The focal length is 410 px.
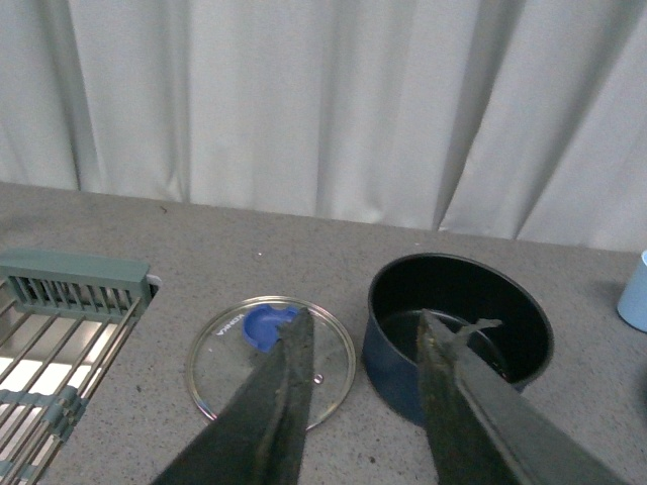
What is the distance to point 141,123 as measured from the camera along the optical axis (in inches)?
23.21

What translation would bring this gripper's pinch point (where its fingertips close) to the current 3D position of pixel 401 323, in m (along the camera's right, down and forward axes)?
(0.080, 0.067, 0.359)

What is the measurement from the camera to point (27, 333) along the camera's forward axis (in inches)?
20.34

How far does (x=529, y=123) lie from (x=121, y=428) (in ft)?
1.929

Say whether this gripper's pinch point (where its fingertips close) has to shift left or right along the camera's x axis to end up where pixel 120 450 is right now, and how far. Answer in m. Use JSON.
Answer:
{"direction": "left", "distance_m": 0.182}

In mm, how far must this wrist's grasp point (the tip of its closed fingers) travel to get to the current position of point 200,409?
316

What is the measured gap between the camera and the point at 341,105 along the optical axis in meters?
0.557

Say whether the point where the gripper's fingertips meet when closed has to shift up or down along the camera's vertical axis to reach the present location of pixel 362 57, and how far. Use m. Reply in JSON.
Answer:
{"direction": "up", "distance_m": 0.265}

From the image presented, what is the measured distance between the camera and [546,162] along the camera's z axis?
1.902 ft

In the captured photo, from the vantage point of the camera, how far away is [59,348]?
1.620ft

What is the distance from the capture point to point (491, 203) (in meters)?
0.612

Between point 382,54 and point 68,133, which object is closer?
point 382,54

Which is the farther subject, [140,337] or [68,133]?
[68,133]

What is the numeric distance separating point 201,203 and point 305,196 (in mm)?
176

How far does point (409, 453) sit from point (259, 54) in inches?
19.01

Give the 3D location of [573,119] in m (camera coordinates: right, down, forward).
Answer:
(0.335, -0.173, 0.535)

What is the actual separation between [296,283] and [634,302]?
0.421m

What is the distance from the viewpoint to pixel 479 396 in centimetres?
7.0

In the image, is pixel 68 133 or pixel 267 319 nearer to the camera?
pixel 267 319

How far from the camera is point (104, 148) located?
615 mm

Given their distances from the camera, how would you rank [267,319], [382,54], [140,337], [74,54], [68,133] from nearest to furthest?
[267,319] → [140,337] → [382,54] → [74,54] → [68,133]

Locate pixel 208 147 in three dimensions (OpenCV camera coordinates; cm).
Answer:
(-17.1, -15.3, 60.3)

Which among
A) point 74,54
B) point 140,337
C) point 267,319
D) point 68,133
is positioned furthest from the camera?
point 68,133

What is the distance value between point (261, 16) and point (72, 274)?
399 mm

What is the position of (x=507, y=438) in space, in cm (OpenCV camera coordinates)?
(2.9, 2.9, 6.2)

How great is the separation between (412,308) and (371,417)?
0.146m

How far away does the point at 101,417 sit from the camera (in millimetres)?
360
